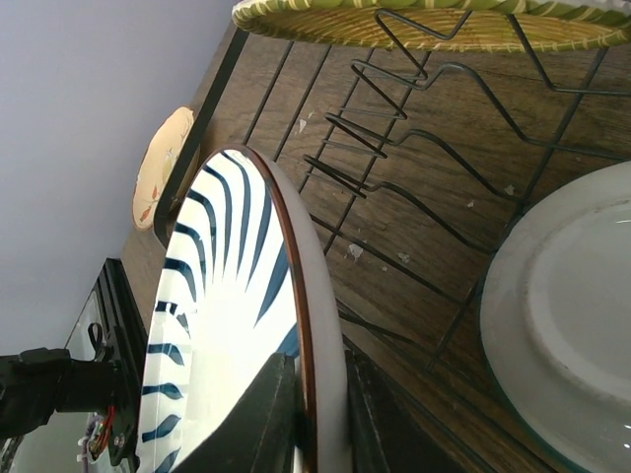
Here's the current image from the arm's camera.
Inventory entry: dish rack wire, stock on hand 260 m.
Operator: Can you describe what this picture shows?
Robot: A close-up view shows a white plate with blue stripes and a brown rim near a dark wire rack, with another white dish on the right and a woven item at the top.
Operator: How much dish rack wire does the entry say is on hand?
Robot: The entry says 260 m is on hand.
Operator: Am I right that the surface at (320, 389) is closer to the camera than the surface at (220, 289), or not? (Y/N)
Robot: Y
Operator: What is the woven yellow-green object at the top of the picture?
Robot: It looks like a woven basket or tray.
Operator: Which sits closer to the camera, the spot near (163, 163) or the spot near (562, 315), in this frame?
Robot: That would be the spot near (562, 315).
